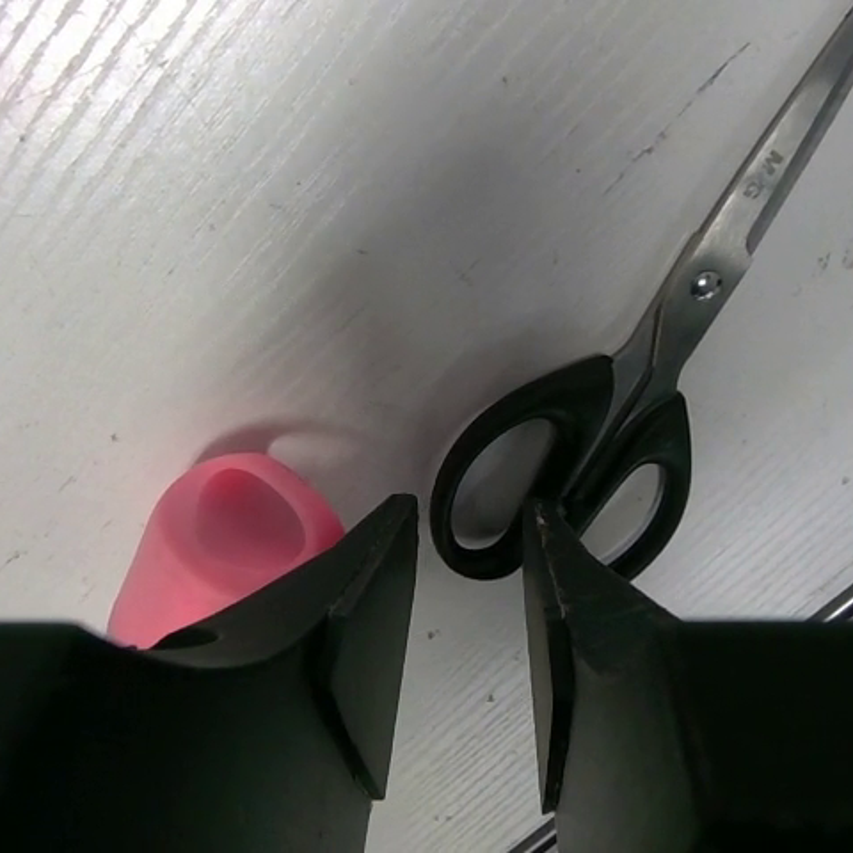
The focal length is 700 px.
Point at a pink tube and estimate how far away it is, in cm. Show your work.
Position in the image: (240, 519)
Edges: (123, 586), (305, 482)
Apparent size = sqrt((305 - 123)^2 + (586 - 482)^2) = 210 px
Physical size: about 4.6 cm
Distance from the camera = focal length * physical size / apparent size = 700 * 4.6 / 210 = 15.3 cm
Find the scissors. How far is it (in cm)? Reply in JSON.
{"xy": [615, 409], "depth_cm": 16.3}
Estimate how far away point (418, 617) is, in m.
0.188
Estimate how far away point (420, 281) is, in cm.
14.1
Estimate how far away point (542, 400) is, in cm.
15.6
